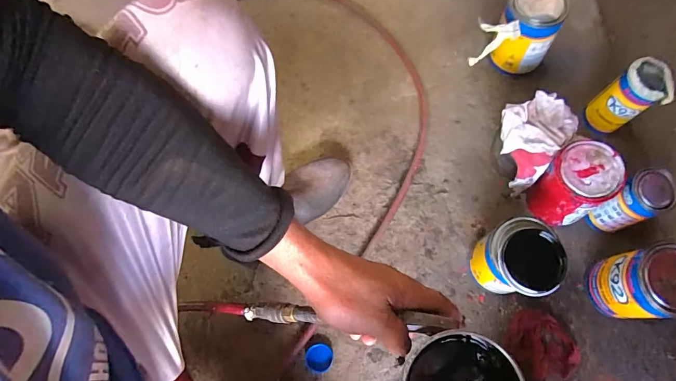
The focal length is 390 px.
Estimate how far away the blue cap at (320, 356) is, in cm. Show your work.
Endpoints: (318, 342), (318, 374)
Real size ≈ 5.2 cm
Apparent size = 374 - 342 = 32 px
Depth = focal length * real size / apparent size = 390 * 5.2 / 32 = 63.4 cm
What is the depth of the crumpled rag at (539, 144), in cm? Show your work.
Endpoints: (537, 90), (536, 181)
Real size ≈ 15.1 cm
Apparent size = sqrt((537 - 536)^2 + (181 - 90)^2) = 91 px
Depth = focal length * real size / apparent size = 390 * 15.1 / 91 = 64.7 cm
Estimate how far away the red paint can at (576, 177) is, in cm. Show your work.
Endpoints: (529, 212), (617, 152)
Real size ≈ 17.9 cm
Apparent size = sqrt((617 - 529)^2 + (212 - 152)^2) = 107 px
Depth = focal length * real size / apparent size = 390 * 17.9 / 107 = 65.2 cm
